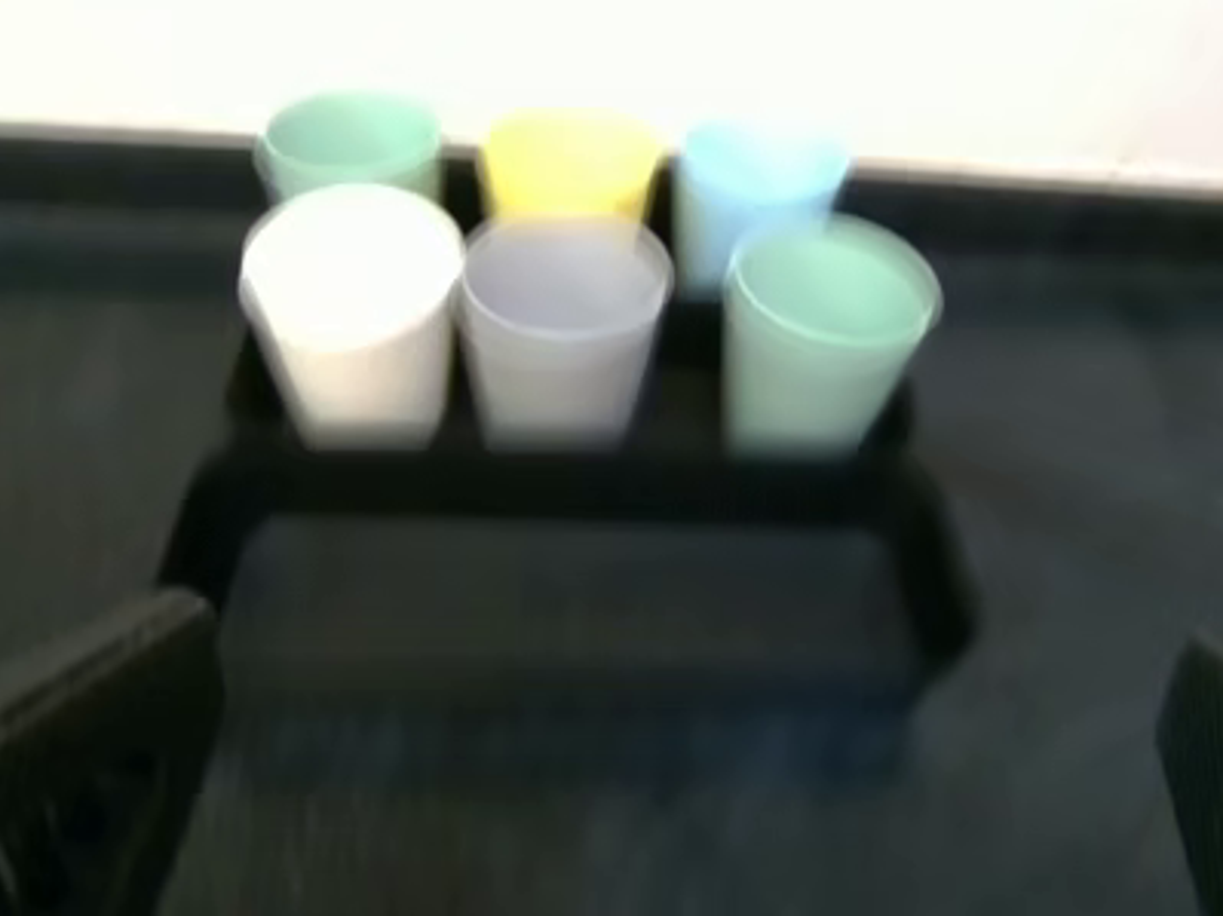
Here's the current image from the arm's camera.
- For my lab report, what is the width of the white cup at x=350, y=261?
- Roughly 6.6 cm
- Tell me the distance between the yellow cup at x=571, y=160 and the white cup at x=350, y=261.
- Roughly 12.4 cm
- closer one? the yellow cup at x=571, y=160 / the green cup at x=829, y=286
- The green cup
